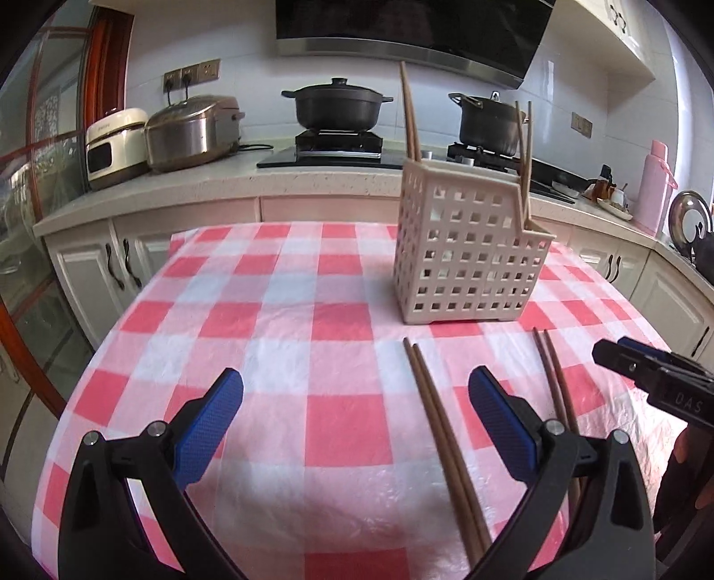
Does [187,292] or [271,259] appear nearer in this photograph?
[187,292]

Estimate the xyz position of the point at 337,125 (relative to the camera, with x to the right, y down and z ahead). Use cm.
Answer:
(-4.6, -41.0, 58.2)

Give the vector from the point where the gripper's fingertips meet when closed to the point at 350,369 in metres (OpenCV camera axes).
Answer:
(-0.005, 0.026, 0.086)

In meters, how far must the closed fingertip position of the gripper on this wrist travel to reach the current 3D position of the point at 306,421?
0.08

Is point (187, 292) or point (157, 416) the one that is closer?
point (157, 416)

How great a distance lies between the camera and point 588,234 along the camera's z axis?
0.54 meters

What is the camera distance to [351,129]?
1.963ft

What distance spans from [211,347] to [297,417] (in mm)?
109

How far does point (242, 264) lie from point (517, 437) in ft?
1.18

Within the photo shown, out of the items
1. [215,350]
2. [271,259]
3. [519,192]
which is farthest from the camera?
[271,259]

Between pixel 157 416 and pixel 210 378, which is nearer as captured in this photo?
pixel 157 416

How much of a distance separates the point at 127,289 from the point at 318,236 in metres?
0.54

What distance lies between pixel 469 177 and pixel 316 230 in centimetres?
31.7

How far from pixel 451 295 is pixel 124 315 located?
0.37 meters

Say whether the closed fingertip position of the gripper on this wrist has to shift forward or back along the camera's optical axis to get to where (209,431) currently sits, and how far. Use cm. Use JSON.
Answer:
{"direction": "back", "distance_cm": 5.1}

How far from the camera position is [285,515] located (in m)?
0.12

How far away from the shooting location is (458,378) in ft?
0.69

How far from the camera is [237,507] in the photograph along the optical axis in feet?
0.38

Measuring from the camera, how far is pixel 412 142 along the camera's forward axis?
0.23 metres

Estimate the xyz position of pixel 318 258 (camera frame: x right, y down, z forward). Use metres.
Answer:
(-0.051, -0.049, 0.373)

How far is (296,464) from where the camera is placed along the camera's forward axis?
14.6 cm

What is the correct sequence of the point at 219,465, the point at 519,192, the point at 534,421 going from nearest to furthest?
the point at 534,421 < the point at 219,465 < the point at 519,192

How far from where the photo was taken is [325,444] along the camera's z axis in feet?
0.53

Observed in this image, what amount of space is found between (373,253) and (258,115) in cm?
83.2

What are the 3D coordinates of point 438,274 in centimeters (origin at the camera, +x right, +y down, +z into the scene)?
(7.1, -1.7, 23.1)

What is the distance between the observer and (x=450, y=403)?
190 millimetres

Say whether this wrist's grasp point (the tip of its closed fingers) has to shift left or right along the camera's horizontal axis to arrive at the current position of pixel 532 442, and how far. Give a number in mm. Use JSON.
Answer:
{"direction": "right", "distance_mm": 52}
